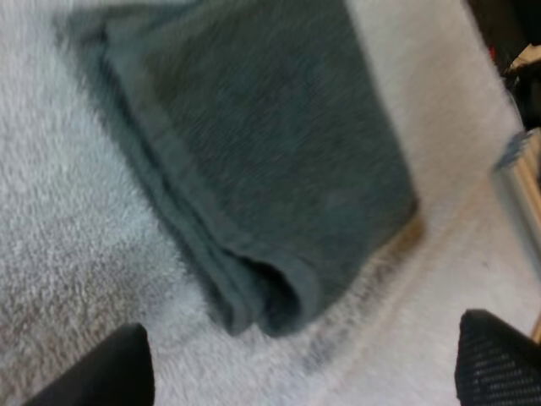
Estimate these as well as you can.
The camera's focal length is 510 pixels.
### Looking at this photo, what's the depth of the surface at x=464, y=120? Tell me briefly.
Approximately 36.6 cm.

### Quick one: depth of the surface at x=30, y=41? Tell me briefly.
Roughly 15.6 cm.

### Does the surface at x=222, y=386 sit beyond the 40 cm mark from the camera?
No

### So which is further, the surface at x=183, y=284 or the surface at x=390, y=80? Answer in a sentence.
I think the surface at x=390, y=80.

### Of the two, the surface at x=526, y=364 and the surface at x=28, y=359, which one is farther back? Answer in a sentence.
It would be the surface at x=28, y=359.

